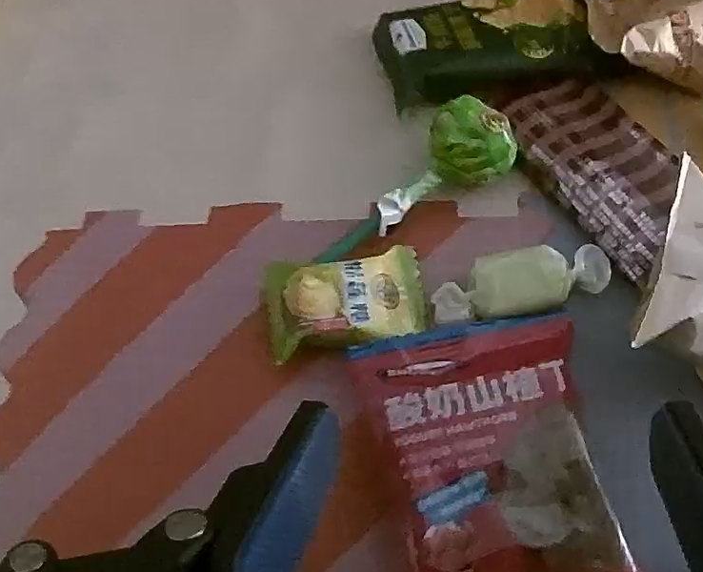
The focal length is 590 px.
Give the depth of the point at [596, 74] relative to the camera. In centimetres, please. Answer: Somewhere near 17.6 centimeters.
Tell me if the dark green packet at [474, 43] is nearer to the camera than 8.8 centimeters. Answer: No
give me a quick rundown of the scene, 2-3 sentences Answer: Several wrapped sweets and snack packets are lying on a surface that is partly plain grey and partly covered in orange and pale purple diagonal stripes. They sit mostly in the middle and right of the view, with some crumpled wrapping in the top right corner. The gripper's dark jaws are visible along the bottom left and right edges.
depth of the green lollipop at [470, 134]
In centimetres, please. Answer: 15.6 centimeters or so.
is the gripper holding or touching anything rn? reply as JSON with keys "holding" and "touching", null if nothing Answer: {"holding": null, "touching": null}
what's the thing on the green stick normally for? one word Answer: Eating
